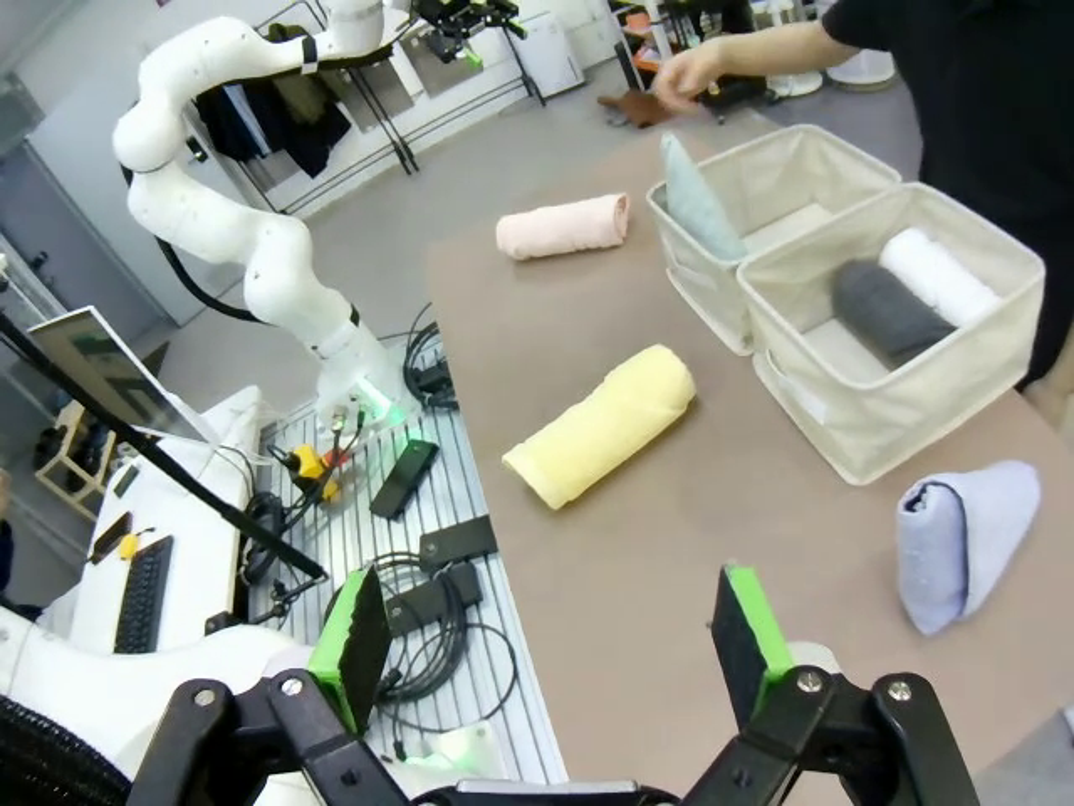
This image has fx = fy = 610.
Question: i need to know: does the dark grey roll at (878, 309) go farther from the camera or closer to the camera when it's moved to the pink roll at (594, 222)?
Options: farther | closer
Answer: farther

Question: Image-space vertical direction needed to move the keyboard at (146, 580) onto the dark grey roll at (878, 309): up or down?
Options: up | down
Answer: up

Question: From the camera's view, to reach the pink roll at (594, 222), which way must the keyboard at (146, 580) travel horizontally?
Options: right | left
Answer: right

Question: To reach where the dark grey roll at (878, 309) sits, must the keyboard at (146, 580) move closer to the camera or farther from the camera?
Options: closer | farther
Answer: closer

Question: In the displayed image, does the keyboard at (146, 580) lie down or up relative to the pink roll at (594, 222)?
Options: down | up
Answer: down

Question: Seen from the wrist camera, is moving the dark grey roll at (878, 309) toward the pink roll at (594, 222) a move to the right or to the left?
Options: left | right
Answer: left

